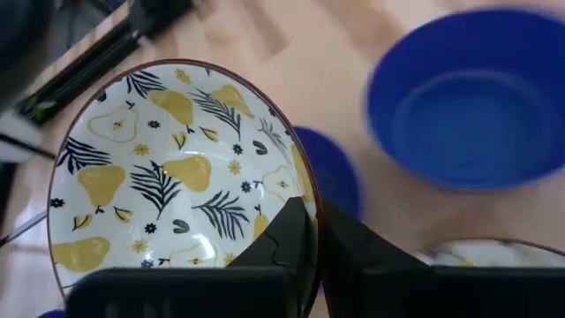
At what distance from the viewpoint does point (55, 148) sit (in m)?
0.457

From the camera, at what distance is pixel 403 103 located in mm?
216

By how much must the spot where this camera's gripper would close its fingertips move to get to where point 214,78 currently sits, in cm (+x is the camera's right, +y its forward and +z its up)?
(-3.8, 0.4, 5.2)

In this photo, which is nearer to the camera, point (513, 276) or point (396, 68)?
point (513, 276)

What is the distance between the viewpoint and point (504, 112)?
192 mm

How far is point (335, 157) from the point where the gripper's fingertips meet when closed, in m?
0.094

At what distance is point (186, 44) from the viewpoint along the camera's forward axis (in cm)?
41.1

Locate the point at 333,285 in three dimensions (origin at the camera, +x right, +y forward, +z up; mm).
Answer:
(14, 79, -34)

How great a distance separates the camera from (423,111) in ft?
0.712

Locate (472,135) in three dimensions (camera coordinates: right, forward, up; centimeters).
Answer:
(13.1, 19.7, 1.8)

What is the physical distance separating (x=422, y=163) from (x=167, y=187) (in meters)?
0.172

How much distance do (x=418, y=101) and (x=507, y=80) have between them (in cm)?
5.6

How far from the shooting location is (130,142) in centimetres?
14.3

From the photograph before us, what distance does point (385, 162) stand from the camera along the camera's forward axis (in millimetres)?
217

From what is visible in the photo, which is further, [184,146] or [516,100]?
[516,100]

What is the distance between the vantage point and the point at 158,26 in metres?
0.443

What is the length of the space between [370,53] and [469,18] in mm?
91

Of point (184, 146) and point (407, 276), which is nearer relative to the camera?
point (407, 276)

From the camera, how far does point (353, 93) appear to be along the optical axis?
25.2 centimetres

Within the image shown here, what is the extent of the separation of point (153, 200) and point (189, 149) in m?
0.034

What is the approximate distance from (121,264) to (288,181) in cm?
9.4

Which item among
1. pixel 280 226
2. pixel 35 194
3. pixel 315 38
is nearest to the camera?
pixel 280 226

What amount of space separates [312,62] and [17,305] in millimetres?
441

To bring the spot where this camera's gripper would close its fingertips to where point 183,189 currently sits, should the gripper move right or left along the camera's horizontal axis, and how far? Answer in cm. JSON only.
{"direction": "left", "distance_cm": 6.3}

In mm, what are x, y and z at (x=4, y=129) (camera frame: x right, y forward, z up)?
(-426, 431, 50)

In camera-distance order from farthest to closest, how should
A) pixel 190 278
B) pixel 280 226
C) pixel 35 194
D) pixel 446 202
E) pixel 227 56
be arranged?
pixel 35 194
pixel 227 56
pixel 446 202
pixel 280 226
pixel 190 278

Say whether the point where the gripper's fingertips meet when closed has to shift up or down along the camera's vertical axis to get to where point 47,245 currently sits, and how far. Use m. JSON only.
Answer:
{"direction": "down", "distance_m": 0.087}
